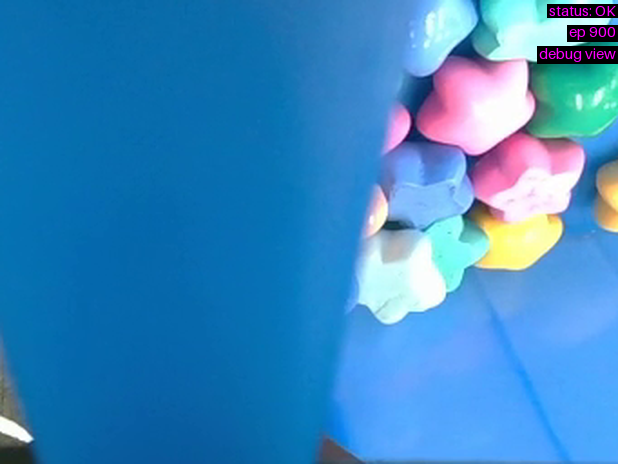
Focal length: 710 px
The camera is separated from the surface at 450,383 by 16.7 centimeters.
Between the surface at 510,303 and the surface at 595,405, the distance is 2.9 centimeters.
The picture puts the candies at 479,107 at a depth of 14.7 centimeters.
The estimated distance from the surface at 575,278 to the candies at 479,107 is 6.4 centimeters.
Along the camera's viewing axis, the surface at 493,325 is 17.6 centimeters out.
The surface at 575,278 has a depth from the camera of 18.8 centimeters.
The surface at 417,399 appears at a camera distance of 16.2 centimeters.
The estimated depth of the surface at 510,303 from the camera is 18.1 centimeters.
